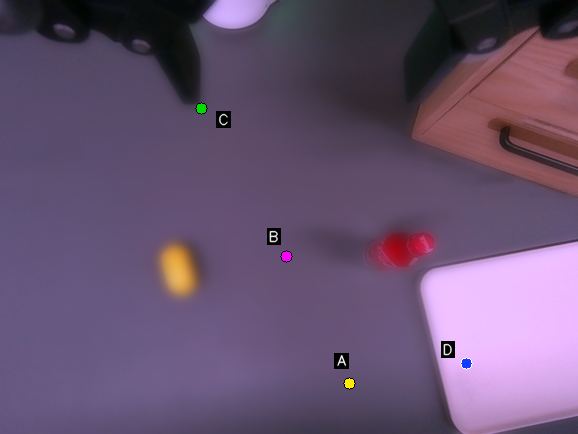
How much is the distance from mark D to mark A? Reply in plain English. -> The 3D distance between mark D and mark A comes to 197 mm.
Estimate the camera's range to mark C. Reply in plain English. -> Mark C is at a depth of 643 mm.
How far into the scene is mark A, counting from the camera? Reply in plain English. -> From the viewpoint of this photo, mark A is 561 mm away.
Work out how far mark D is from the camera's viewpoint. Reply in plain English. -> From the lens, mark D is about 568 mm away.
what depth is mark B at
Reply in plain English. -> Relative to the camera, mark B sits at a depth of 597 mm.
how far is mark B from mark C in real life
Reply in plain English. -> Mark C and mark B are 313 mm apart.
